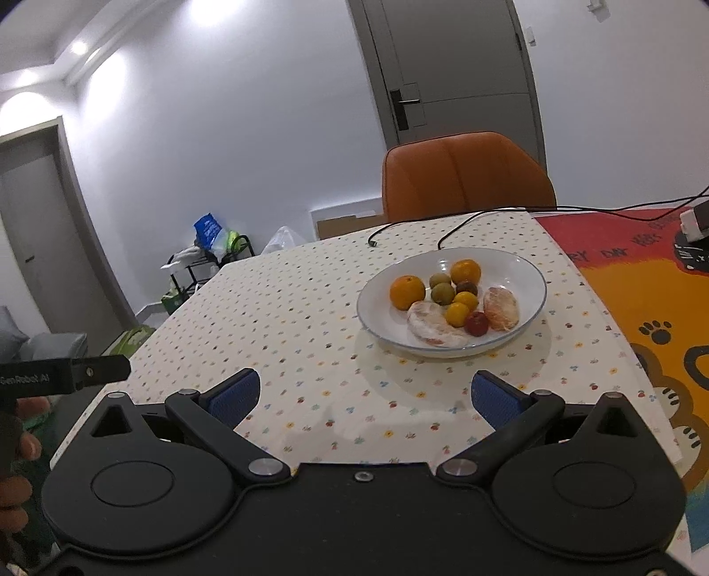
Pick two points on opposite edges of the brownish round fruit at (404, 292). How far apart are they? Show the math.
Real size ≈ 4.2 cm
Opposite edges: (391, 301), (421, 281)
Size in pixels = √((421 - 391)² + (301 - 281)²) = 36 px
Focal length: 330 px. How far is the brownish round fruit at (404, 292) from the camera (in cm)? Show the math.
Distance from the camera = focal length · real size / size in pixels = 330 · 4.2 / 36 = 38.5 cm
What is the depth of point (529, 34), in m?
1.120
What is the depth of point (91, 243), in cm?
199.5
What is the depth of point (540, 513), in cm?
3.9
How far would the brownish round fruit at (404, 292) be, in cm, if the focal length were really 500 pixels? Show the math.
Distance from the camera = focal length · real size / size in pixels = 500 · 4.2 / 36 = 58.3 cm
